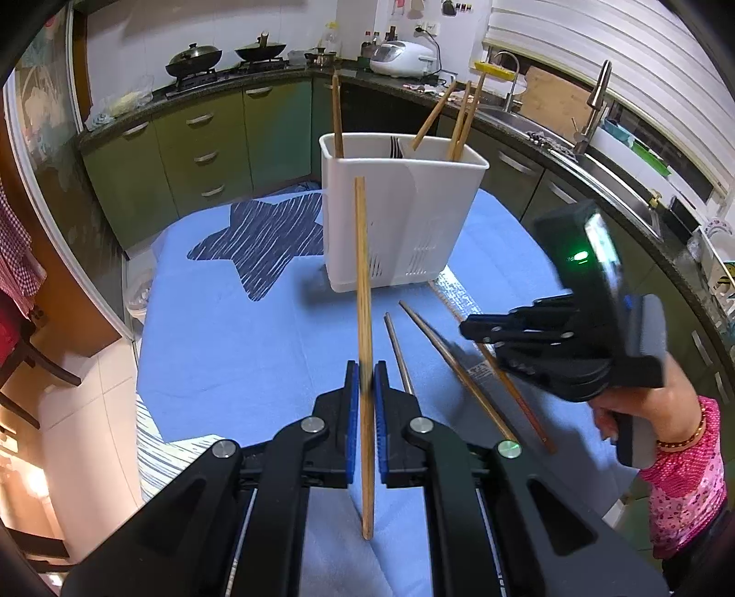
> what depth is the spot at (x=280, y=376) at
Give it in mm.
Estimated at 244 mm.
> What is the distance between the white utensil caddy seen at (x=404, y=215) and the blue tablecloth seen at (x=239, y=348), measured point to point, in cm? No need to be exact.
It comes to 20 cm.
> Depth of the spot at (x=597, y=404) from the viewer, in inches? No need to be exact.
Depth: 5 in.
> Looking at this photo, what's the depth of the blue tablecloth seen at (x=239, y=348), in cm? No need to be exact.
Depth: 26 cm.
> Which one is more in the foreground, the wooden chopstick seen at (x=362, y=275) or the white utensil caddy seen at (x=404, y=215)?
The wooden chopstick sits closer.
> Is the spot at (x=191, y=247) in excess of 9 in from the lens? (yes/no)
yes
